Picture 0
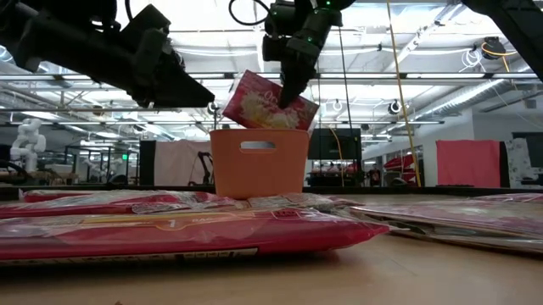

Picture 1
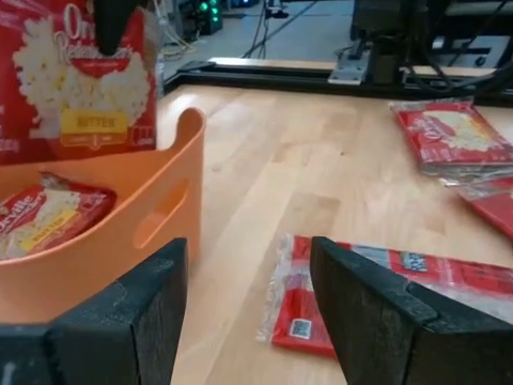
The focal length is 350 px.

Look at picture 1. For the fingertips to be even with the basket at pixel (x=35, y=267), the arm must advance 1.4 inches.
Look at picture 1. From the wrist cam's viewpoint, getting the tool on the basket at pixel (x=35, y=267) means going down.
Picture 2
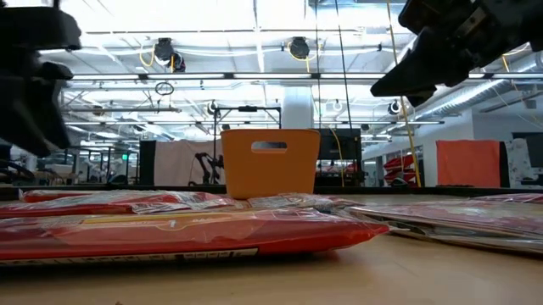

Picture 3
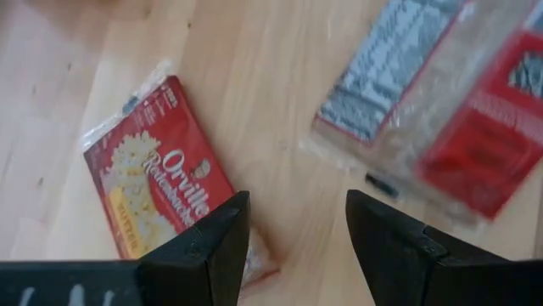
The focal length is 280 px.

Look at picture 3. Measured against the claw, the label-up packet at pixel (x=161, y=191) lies left.
